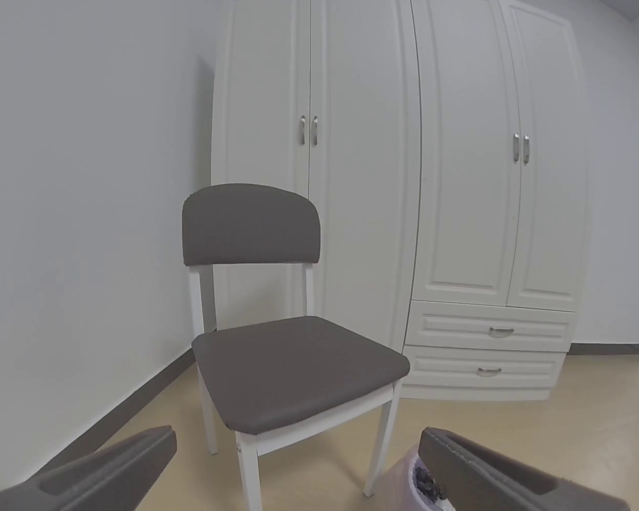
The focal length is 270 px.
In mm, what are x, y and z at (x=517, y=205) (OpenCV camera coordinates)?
(745, -212, 896)

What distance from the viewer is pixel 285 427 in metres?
0.355

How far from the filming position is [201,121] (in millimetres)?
1290

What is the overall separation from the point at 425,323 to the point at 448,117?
771 millimetres

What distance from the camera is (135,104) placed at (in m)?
0.817

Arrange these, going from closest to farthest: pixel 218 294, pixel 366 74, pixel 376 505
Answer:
pixel 376 505
pixel 366 74
pixel 218 294

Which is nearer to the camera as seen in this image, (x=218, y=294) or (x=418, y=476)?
(x=418, y=476)

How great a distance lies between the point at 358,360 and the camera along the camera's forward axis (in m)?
0.496

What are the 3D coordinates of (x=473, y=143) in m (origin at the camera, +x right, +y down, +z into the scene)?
(0.562, -0.423, 0.896)

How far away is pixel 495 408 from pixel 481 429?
0.191 metres

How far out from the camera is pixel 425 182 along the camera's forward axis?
3.060 feet

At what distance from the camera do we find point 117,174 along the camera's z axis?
0.772 meters

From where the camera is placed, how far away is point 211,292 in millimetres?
1250

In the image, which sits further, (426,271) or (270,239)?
(426,271)

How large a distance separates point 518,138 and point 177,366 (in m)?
1.736

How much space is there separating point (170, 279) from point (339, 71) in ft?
3.589

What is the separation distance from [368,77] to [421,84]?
0.636 feet

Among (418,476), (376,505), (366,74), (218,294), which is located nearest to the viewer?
(418,476)

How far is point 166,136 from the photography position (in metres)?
1.016

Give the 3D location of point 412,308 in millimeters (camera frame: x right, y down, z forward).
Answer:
(356, 194, 979)

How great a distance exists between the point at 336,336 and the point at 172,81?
1.279m

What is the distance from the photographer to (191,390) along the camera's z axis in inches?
38.78

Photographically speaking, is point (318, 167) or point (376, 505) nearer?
point (376, 505)
